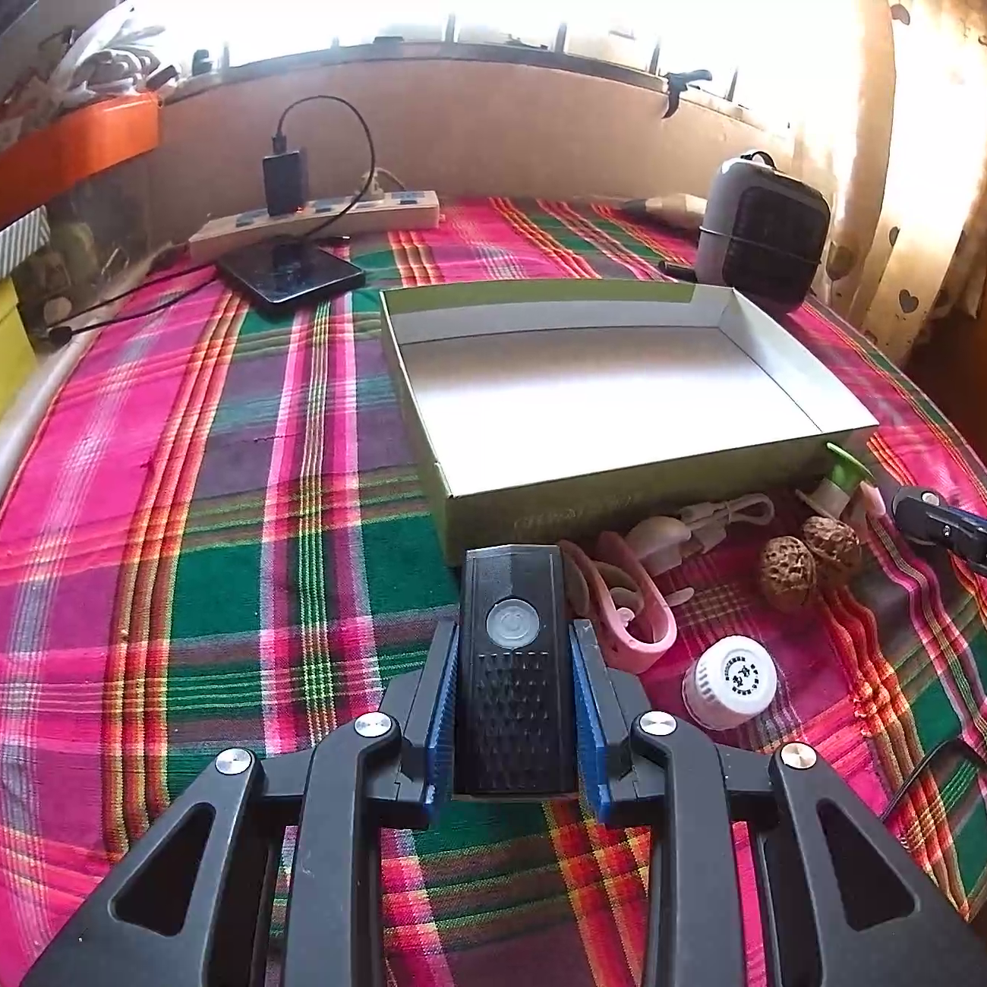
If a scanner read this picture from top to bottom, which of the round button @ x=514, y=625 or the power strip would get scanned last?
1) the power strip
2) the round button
2)
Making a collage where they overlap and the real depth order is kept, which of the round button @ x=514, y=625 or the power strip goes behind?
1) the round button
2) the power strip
2)
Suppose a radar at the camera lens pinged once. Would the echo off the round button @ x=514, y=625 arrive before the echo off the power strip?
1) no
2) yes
2)
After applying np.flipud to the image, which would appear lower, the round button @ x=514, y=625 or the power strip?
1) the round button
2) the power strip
2)
